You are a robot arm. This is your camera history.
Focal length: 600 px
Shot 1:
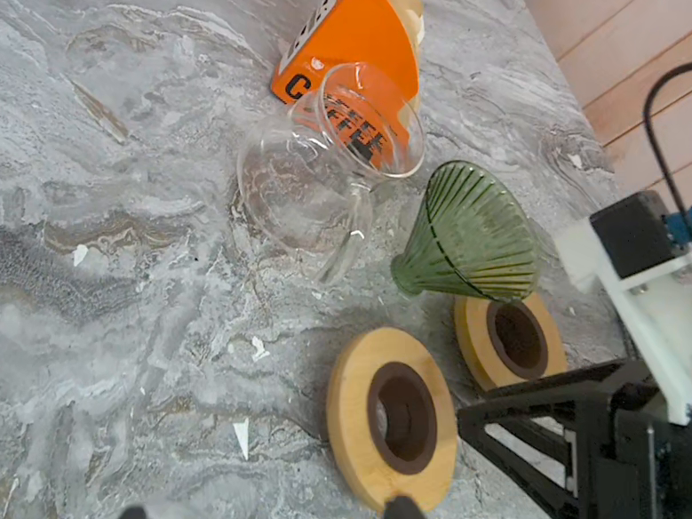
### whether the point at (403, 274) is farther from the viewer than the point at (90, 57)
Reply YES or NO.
YES.

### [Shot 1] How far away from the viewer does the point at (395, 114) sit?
~40.9 cm.

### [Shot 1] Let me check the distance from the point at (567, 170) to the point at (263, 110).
~37.1 cm.

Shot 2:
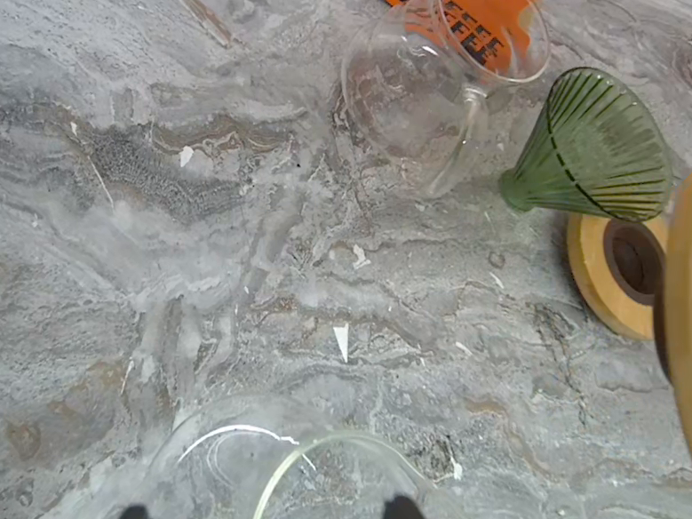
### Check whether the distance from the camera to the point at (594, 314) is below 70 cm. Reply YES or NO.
YES.

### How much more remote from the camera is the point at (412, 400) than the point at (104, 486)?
~9.0 cm.

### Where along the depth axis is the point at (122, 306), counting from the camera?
~29.3 cm.

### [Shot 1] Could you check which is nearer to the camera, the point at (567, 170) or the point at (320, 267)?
The point at (320, 267).

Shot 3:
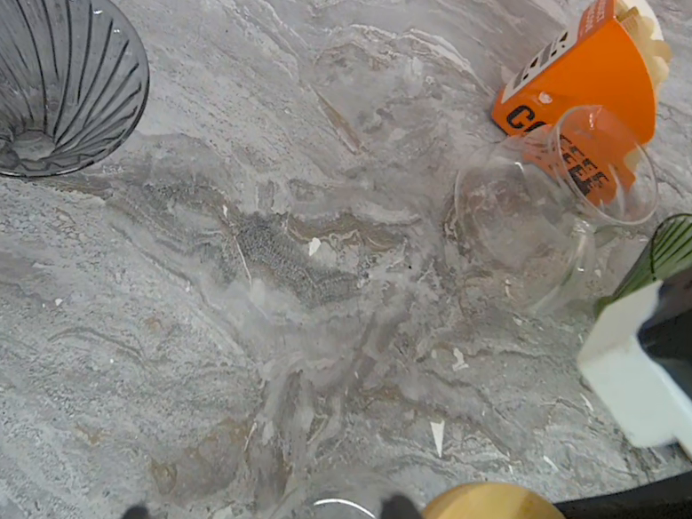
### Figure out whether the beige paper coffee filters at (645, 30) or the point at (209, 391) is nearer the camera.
The point at (209, 391).

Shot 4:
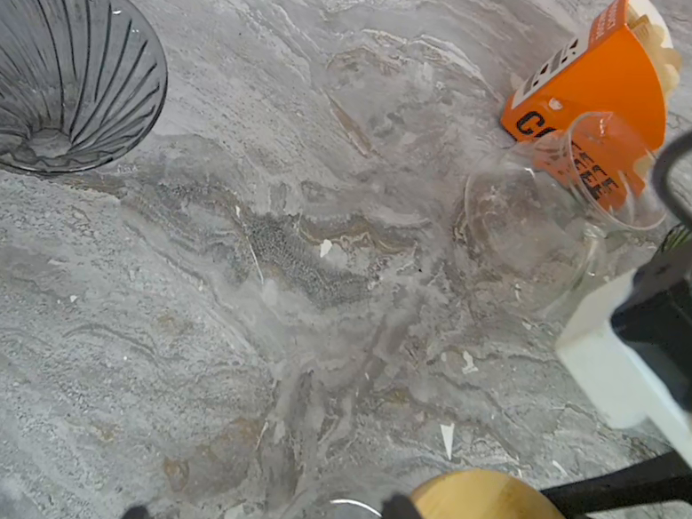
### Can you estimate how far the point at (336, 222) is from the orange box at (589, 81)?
~20.9 cm.

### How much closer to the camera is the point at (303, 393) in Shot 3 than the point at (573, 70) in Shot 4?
8.8 cm.

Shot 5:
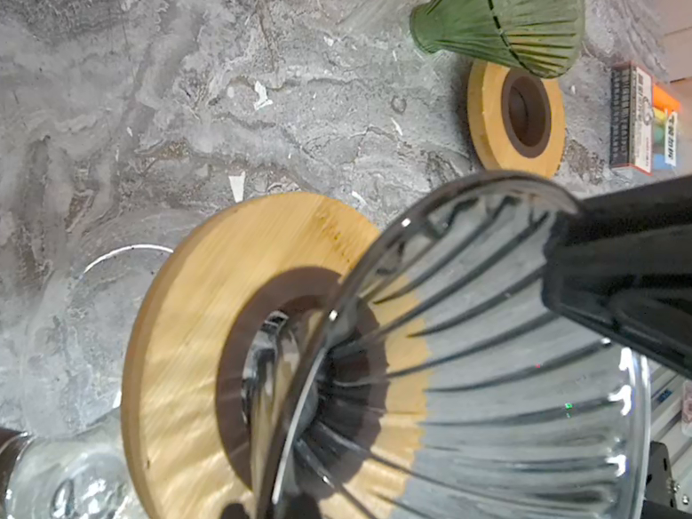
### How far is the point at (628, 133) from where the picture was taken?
~55.9 cm.

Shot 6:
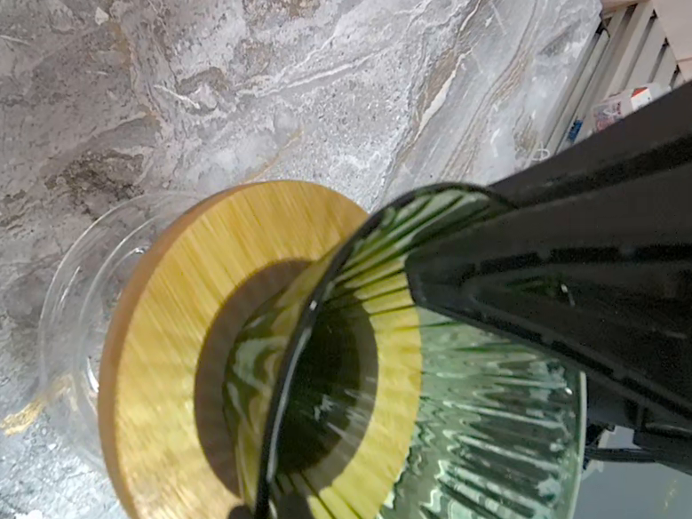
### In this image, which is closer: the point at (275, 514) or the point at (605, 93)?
The point at (275, 514).

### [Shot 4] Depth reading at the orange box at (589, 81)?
~44.7 cm.

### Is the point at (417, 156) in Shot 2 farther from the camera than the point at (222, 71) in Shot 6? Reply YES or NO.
YES.

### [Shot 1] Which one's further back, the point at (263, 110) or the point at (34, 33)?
The point at (263, 110).

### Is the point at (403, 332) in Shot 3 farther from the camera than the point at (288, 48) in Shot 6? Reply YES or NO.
YES.

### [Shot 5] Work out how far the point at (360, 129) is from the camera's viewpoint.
~35.3 cm.

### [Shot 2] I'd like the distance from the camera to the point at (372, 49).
~41.9 cm.

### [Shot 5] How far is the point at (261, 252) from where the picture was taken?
~15.9 cm.

